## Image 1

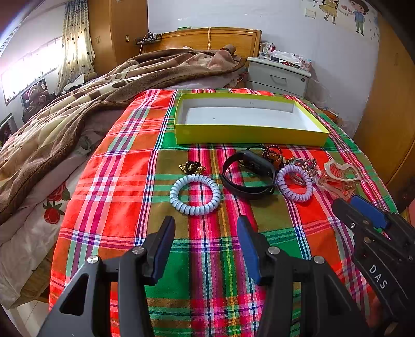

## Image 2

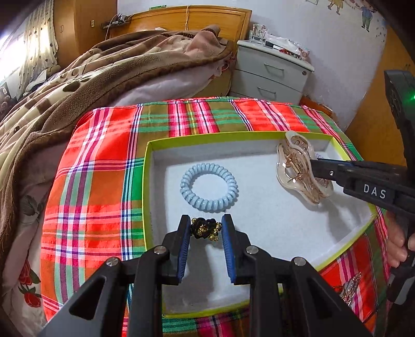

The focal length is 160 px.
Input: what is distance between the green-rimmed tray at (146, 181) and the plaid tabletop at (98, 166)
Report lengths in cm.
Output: 8.3 cm
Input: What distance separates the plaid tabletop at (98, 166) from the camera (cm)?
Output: 15.8 cm
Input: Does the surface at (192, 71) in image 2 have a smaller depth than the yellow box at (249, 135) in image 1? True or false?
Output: false
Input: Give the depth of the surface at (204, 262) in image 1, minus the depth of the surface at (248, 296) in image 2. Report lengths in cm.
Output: 2.4 cm
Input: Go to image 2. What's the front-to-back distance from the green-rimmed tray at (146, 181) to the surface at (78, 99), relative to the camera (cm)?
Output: 12.2 cm
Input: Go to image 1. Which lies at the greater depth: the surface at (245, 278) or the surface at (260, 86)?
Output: the surface at (260, 86)
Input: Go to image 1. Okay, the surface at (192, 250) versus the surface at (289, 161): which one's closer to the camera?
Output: the surface at (192, 250)
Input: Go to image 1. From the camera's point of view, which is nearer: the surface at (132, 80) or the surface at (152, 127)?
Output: the surface at (152, 127)
